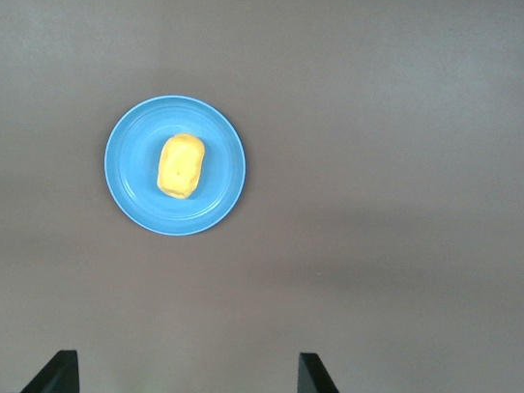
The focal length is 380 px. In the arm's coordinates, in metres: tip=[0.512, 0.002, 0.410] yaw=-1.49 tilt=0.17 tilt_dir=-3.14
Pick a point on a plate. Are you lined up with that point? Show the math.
Plate: pixel (138, 136)
Spot straight below the gripper: (210, 188)
Error right in the image ≈ -0.101 m
Error up in the image ≈ 0.076 m
Image right, in the arm's axes = (cos(yaw), sin(yaw)) = (cos(-1.49), sin(-1.49)) = (0.081, -0.997)
Image up, in the arm's axes = (-sin(yaw), cos(yaw)) = (0.997, 0.081)
Move = error right * image right + error up * image up = -0.101 * (0.081, -0.997) + 0.076 * (0.997, 0.081) = (0.068, 0.107) m
New position = tip + move = (0.512, 0.002) + (0.068, 0.107) = (0.580, 0.109) m
Length of the move = sqrt(0.068^2 + 0.107^2) = 0.127 m
Lined up (within 0.02 m)? 0.127 >= 0.02, so no
